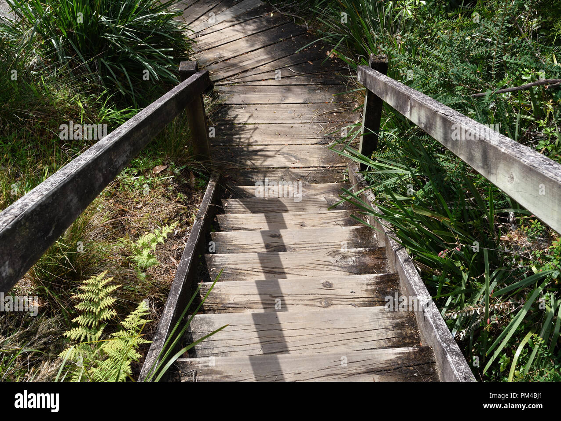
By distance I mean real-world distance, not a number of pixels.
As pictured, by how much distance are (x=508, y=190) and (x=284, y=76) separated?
15.7 feet

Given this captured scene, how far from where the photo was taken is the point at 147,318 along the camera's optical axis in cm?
243

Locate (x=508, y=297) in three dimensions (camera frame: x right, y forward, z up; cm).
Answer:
(125, 213, -47)

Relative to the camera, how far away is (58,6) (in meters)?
4.07

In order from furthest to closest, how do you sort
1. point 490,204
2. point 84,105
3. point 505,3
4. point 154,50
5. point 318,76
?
1. point 318,76
2. point 154,50
3. point 84,105
4. point 505,3
5. point 490,204

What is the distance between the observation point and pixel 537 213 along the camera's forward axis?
1276 mm

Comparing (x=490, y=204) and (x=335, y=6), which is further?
(x=335, y=6)

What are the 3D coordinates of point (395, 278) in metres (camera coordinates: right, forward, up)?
(0.77, 2.60, -0.45)

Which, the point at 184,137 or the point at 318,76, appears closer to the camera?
the point at 184,137

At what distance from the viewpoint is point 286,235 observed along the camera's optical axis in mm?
3205

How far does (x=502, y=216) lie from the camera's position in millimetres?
2566

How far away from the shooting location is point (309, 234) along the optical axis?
3.16m

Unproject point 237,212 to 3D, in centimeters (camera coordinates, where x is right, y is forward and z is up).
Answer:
(-41, 372, -2)

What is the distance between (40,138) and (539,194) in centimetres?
375

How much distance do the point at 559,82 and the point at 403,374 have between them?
2.13 m

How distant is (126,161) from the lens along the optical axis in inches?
78.8

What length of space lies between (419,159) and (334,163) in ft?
5.22

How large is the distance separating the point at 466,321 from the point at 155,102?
2406mm

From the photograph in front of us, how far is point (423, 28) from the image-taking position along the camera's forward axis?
13.2 feet

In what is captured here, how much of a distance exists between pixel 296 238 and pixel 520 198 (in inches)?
76.6

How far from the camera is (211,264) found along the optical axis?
9.49 feet

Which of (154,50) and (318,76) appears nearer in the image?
(154,50)

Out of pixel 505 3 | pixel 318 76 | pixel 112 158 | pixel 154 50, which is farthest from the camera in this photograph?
pixel 318 76
